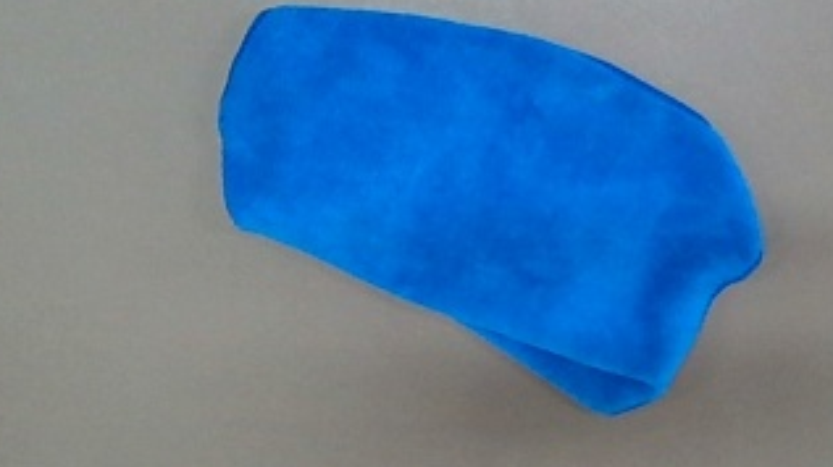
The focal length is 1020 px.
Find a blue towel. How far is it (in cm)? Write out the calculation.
Position in the image: (505, 182)
Edge pixels: (241, 51), (715, 295)
Apparent size = sqrt((715 - 241)^2 + (295 - 51)^2) = 533 px
Real size: about 28.5 cm
Depth = focal length * real size / apparent size = 1020 * 28.5 / 533 = 54.5 cm
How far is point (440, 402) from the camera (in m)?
0.572
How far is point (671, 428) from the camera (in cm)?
57.0
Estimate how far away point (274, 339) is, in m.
0.569
